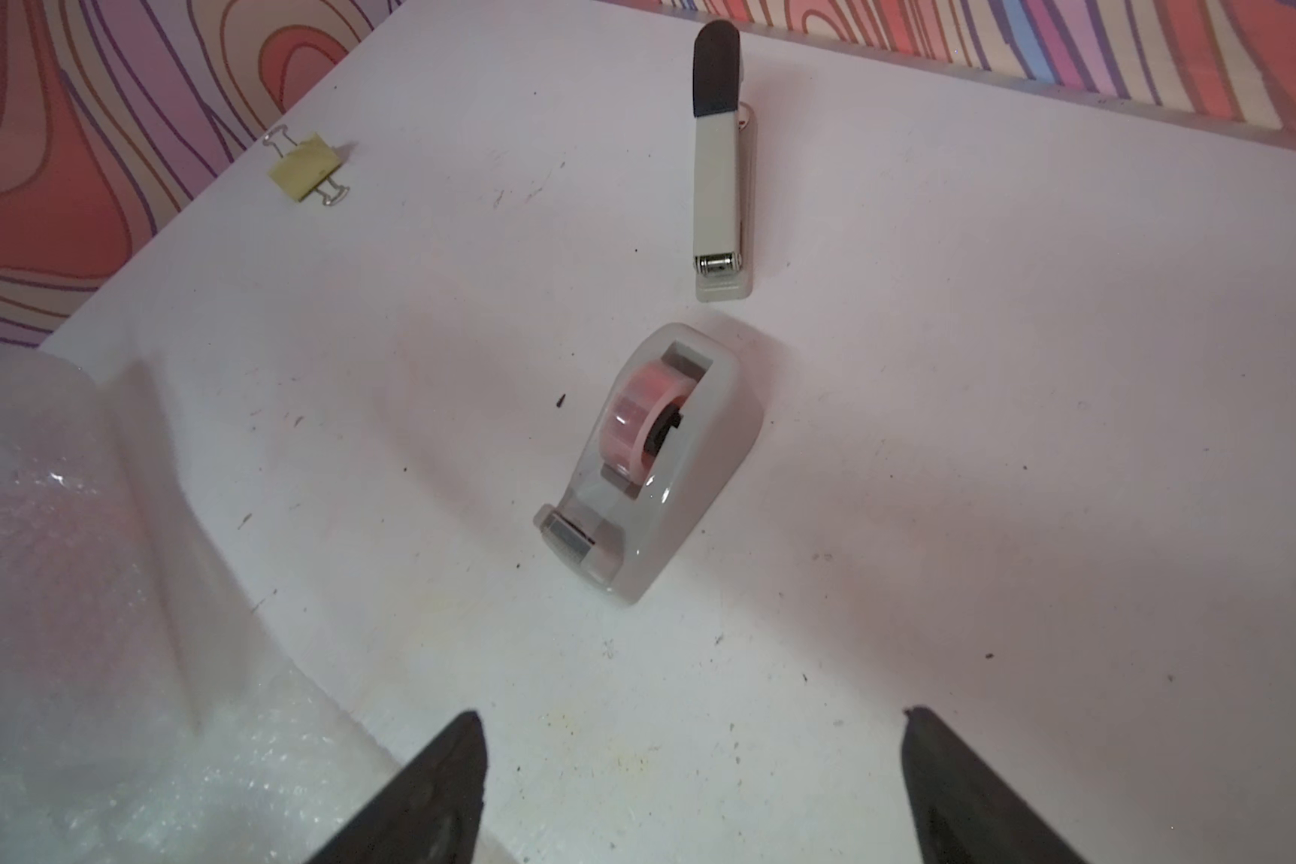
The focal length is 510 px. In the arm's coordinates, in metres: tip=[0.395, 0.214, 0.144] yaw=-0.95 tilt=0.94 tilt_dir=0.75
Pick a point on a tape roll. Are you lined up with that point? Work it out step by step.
Tape roll: at (649, 402)
Where the gripper would land if lowered straight down: (758, 730)
Offset right in the picture ≈ -0.037 m
Offset up in the picture ≈ 0.114 m
Picture right, in the arm's axes = (cos(yaw), sin(yaw)) = (cos(-0.95), sin(-0.95)) = (0.582, -0.813)
Picture up, in the arm's axes = (-sin(yaw), cos(yaw)) = (0.813, 0.582)
Move = offset right · picture right + offset up · picture up = -0.037 · (0.582, -0.813) + 0.114 · (0.813, 0.582) = (0.071, 0.096) m
Goal = tip + move = (0.395, 0.214) + (0.071, 0.096) = (0.466, 0.310) m
Length of the move = √(0.071² + 0.096²) = 0.119 m
Lined up (within 0.02 m)? 0.119 ≥ 0.02, so no
